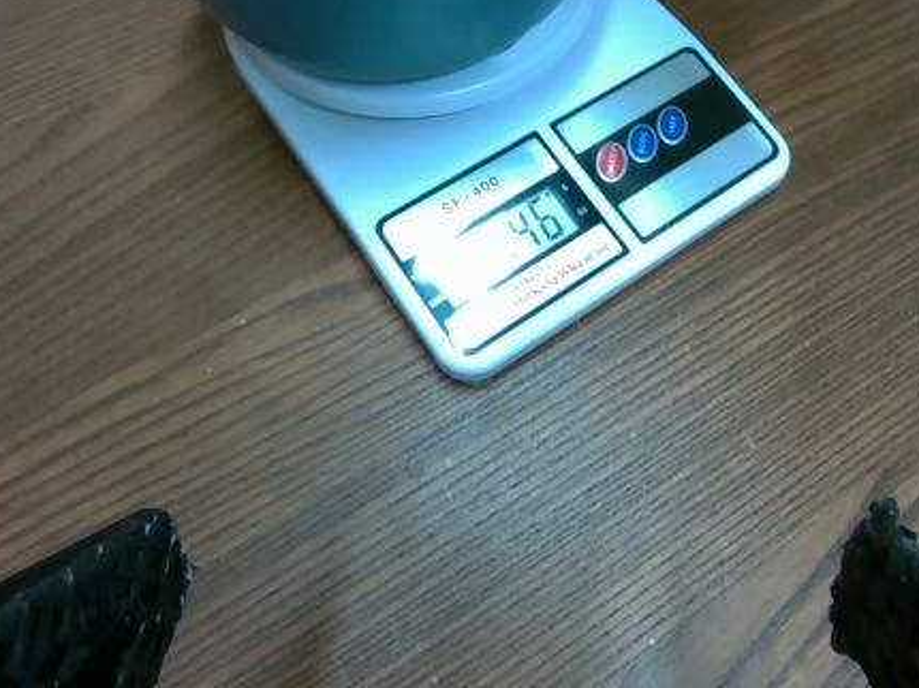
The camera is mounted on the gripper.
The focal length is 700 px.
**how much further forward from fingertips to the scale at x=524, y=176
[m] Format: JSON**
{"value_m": 0.17}

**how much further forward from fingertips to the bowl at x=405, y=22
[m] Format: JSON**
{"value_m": 0.13}

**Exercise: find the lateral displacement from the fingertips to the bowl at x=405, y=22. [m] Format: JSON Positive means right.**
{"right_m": -0.03}

